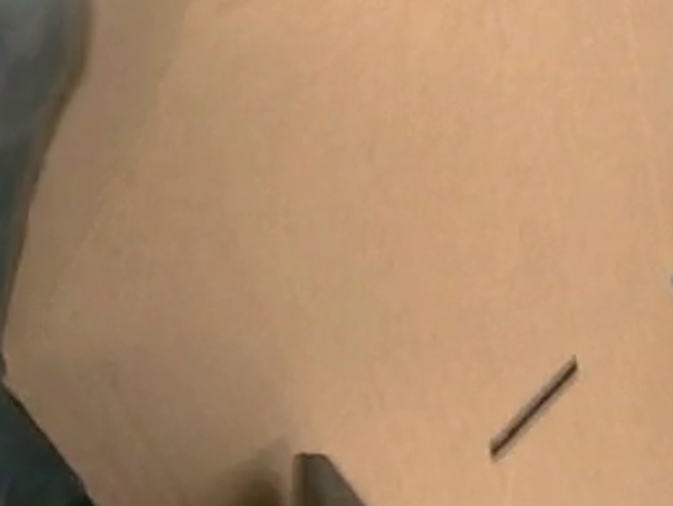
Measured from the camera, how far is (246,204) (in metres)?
0.15

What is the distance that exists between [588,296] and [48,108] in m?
0.13

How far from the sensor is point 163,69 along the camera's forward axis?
0.453 ft

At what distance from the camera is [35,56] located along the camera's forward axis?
0.13 m

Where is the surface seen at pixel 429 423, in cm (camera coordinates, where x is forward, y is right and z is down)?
(18.7, 1.7, 3.2)

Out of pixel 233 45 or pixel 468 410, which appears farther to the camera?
pixel 468 410

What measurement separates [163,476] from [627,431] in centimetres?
13.7

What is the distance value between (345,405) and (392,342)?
0.01m

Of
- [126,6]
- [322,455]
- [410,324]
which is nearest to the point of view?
[126,6]

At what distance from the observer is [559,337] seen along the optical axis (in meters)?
0.22

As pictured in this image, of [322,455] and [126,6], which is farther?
[322,455]

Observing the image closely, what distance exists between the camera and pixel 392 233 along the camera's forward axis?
0.567 ft

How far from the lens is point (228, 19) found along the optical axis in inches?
5.65

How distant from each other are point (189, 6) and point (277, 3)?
15 mm

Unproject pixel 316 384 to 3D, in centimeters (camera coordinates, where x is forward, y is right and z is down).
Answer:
(16.4, -0.3, 2.1)

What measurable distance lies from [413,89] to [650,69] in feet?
0.25

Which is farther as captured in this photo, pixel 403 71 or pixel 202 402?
pixel 403 71

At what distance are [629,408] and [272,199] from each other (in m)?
0.13

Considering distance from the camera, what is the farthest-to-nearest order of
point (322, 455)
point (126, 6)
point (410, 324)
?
point (410, 324)
point (322, 455)
point (126, 6)

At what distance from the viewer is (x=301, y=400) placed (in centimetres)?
16.1

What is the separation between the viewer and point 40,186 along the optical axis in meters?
0.13

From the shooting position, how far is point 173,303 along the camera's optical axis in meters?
0.14

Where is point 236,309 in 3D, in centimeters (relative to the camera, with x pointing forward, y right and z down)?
(15.1, -1.5, 0.8)
